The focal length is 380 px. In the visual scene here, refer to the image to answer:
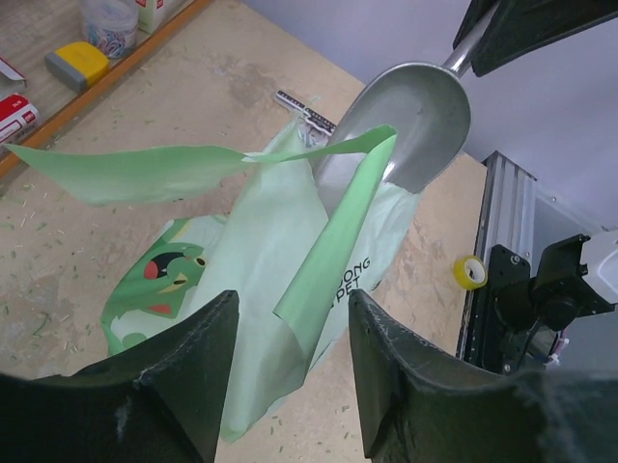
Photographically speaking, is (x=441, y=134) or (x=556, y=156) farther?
(x=556, y=156)

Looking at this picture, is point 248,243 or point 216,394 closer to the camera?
point 216,394

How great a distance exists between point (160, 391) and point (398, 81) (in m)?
0.23

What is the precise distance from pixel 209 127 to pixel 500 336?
47.0cm

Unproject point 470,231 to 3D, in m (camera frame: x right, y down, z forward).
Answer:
(0.244, -0.006, 0.582)

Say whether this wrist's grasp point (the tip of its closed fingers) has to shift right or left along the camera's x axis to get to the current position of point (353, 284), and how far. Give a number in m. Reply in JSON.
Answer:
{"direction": "right", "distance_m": 0.030}

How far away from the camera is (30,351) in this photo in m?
0.31

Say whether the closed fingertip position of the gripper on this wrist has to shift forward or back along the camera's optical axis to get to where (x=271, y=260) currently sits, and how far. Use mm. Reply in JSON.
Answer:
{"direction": "forward", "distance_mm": 43}

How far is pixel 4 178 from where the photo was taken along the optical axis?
35.4cm

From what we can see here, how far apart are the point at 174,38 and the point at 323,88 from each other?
0.722ft

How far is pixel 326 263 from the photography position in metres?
0.11

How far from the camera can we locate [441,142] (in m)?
0.26

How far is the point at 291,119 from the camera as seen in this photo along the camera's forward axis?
527mm

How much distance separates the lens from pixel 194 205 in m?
0.42

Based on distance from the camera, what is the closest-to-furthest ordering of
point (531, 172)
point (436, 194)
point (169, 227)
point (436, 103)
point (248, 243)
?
1. point (248, 243)
2. point (436, 103)
3. point (169, 227)
4. point (436, 194)
5. point (531, 172)

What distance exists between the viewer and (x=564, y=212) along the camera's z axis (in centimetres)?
68.9

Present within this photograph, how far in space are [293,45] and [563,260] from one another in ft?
1.60

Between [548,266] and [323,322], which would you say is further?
[548,266]

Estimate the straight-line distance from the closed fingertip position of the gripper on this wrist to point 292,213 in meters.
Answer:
0.06

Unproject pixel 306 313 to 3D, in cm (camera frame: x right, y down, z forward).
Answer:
(-0.2, 2.2, 10.5)

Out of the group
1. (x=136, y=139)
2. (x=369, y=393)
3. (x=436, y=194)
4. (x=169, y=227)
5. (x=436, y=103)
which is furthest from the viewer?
(x=436, y=194)

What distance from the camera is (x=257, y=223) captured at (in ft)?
0.65

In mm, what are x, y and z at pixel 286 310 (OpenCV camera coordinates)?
(-8, 21, 103)

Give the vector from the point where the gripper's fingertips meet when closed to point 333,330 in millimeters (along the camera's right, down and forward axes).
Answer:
(19, 25, 49)

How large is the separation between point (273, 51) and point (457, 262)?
0.42 meters

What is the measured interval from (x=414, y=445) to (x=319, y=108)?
21.39 inches

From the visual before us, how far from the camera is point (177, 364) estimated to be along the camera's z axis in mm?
78
